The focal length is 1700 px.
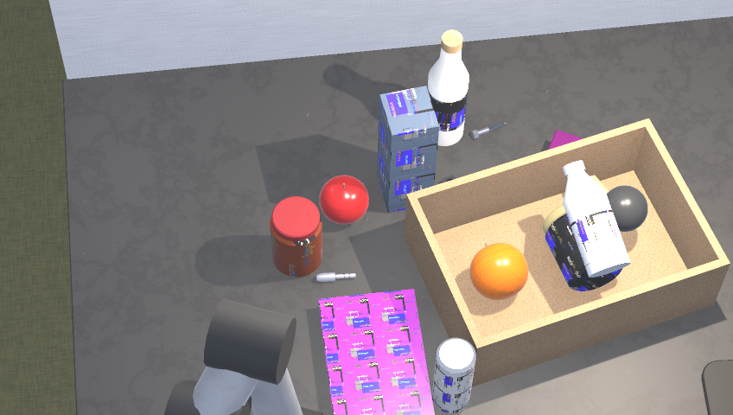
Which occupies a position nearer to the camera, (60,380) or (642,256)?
(642,256)

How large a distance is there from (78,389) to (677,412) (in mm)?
836

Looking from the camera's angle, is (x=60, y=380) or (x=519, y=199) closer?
(x=519, y=199)

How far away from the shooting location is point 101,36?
2.763m

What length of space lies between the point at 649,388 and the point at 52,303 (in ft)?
5.049

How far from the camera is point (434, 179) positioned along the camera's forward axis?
8.129ft

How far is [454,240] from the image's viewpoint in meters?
2.501

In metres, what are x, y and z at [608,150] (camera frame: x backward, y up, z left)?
(-2.491, 0.083, -0.356)

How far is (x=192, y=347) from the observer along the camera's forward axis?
2406mm

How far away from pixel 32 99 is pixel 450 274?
1.710 meters

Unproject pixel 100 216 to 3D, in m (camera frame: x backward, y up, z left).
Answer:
(-2.518, -0.013, 0.394)

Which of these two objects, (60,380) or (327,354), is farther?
(60,380)

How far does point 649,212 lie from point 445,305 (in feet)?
1.213

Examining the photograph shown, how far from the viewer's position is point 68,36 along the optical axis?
2752 mm

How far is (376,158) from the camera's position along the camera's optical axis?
2.579 meters

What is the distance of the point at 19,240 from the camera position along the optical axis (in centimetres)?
358.6

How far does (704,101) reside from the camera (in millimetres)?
2642
